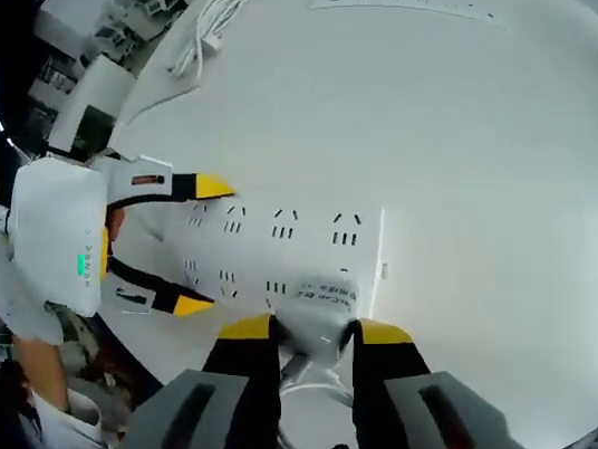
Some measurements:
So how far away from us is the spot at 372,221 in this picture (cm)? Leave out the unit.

14.8

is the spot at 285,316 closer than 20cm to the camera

yep

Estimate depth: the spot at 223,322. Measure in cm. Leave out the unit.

21.0

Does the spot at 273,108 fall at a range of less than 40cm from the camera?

yep

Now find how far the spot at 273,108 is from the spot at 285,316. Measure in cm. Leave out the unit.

19.8

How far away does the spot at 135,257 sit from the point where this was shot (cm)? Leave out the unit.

27.8

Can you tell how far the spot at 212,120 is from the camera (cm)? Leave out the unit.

25.0

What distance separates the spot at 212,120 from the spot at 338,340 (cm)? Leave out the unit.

26.4

